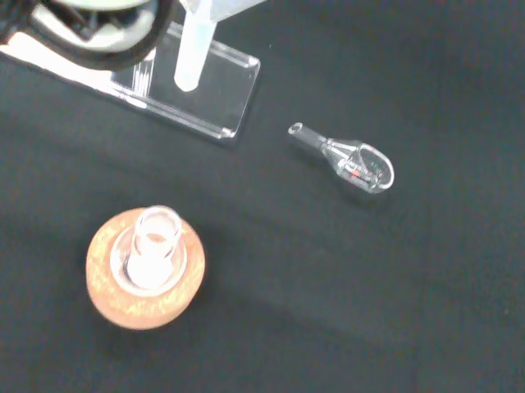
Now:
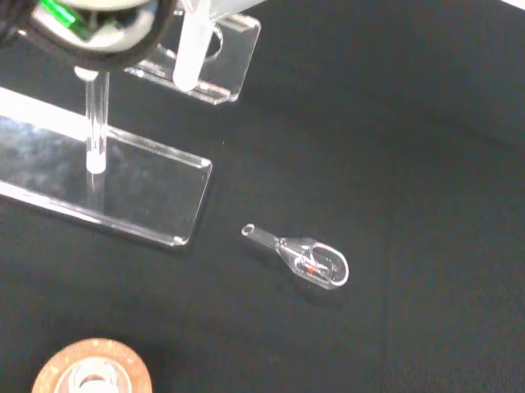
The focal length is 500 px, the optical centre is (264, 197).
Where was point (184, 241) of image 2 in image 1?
[232, 133]
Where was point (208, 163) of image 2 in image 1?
[256, 62]
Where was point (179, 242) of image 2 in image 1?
[227, 134]
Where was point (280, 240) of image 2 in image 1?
[327, 140]
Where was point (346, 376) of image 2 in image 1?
[387, 273]
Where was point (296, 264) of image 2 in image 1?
[341, 166]
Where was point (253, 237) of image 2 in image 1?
[300, 136]
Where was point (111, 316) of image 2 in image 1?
[161, 196]
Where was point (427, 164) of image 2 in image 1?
[473, 84]
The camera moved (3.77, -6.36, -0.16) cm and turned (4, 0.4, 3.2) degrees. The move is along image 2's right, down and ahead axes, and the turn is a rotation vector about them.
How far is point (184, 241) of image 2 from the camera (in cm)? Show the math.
Same point in image 1: (232, 133)
Lens distortion: small
Corrected for the turn = (232, 133) rotated by (-4, -0.4, -3.2) degrees = (226, 170)
Disparity in y = 170 - 241 = -71 px
Pixels from centre = 170 - 197 = -27 px
Depth = (focal length * move down - pixels from centre * move ahead) / disparity = (500 * (-6.36) - (-27) * (-0.16)) / (-71) = (-3180 - 4.32) / (-71) = -3184.32 / (-71) = 44.8 cm
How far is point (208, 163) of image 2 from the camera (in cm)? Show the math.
Same point in image 1: (256, 62)
Lens distortion: small
Corrected for the turn = (256, 62) rotated by (-4, -0.4, -3.2) degrees = (246, 100)
Disparity in y = 100 - 163 = -63 px
Pixels from centre = 100 - 197 = -97 px
Depth = (focal length * move down - pixels from centre * move ahead) / disparity = (500 * (-6.36) - (-97) * (-0.16)) / (-63) = (-3180 - 15.52) / (-63) = -3195.52 / (-63) = 50.7 cm
